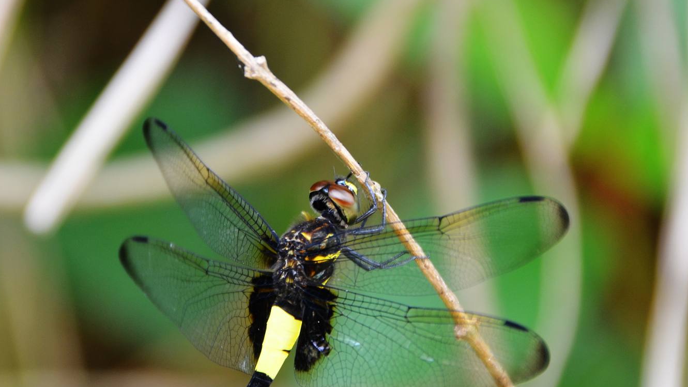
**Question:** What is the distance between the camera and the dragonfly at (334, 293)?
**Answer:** 14.5 cm

